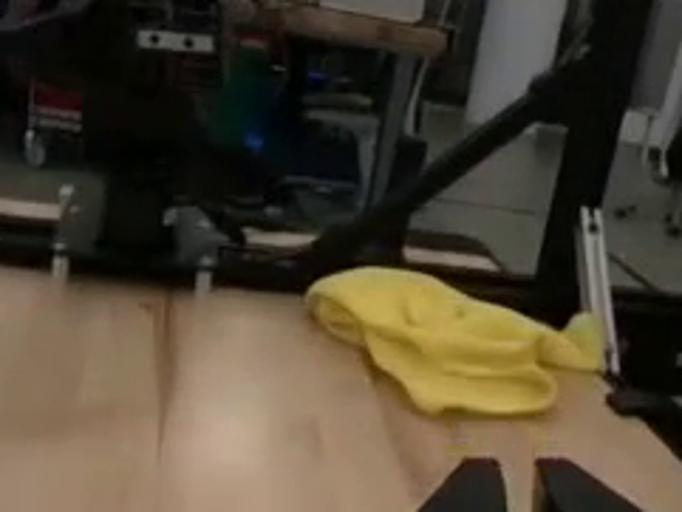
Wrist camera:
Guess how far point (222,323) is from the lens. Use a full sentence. The estimated depth of point (222,323) from the camera is 70.5 centimetres.
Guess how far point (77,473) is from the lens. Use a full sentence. The estimated depth of point (77,473) from the camera is 47.6 centimetres.
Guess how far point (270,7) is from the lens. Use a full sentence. The estimated depth of point (270,7) from the camera is 242.2 centimetres.
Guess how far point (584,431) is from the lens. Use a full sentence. The estimated depth of point (584,431) from the camera is 61.7 centimetres.
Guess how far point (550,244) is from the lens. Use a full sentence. The estimated depth of point (550,244) from the camera is 85.7 centimetres.
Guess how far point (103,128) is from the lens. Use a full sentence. The estimated depth of point (103,128) from the camera is 72.6 centimetres.
